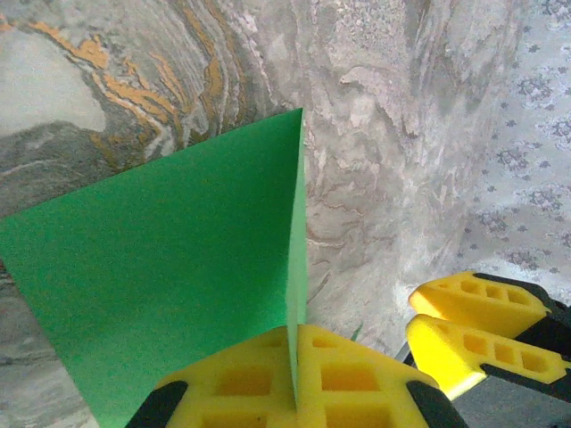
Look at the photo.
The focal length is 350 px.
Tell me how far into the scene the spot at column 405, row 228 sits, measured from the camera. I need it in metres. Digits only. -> 0.286
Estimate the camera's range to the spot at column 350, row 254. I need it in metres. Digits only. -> 0.206
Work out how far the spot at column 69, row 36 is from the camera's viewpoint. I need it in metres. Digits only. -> 0.064
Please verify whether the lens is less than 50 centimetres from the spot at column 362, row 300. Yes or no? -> yes
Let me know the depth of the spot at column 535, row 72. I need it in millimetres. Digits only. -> 545
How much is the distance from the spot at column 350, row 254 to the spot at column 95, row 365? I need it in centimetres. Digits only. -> 14.7
